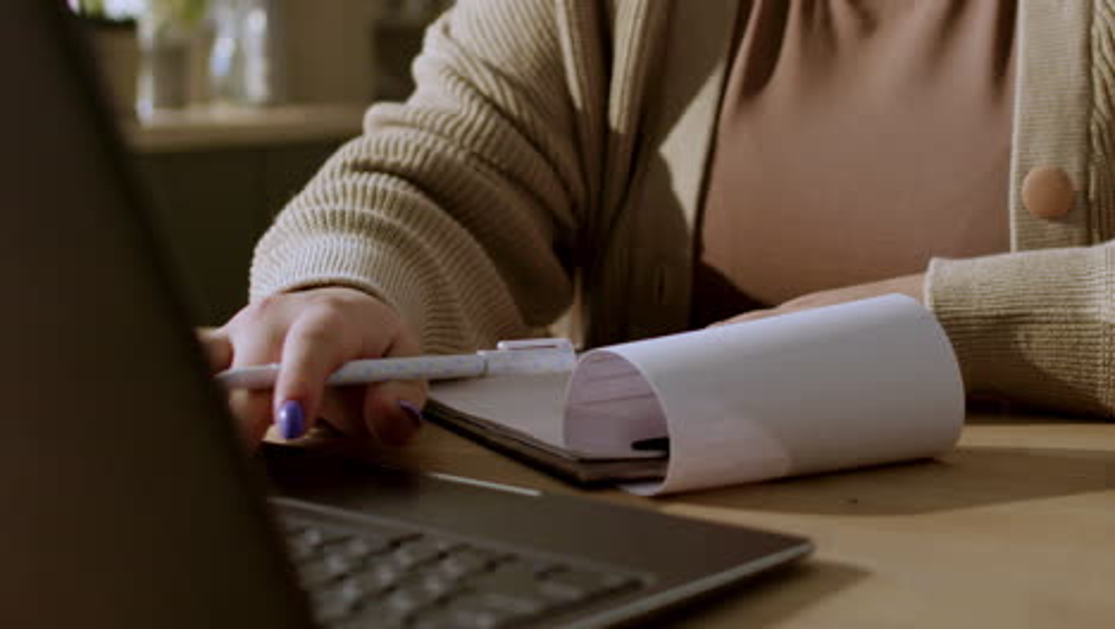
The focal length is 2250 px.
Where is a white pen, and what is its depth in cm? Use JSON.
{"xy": [427, 368], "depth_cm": 61.1}
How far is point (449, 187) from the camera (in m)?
0.84
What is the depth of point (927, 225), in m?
0.81
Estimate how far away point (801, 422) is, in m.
0.56
